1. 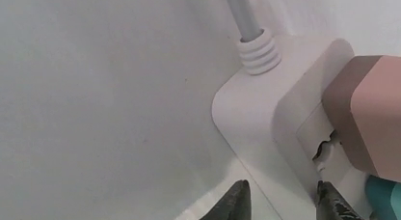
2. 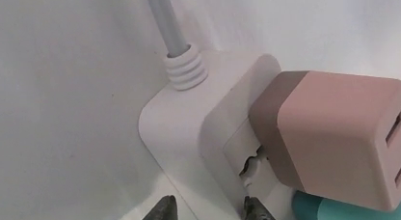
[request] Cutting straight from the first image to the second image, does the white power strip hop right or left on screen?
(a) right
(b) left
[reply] b
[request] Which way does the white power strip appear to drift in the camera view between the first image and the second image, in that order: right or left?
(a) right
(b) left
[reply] b
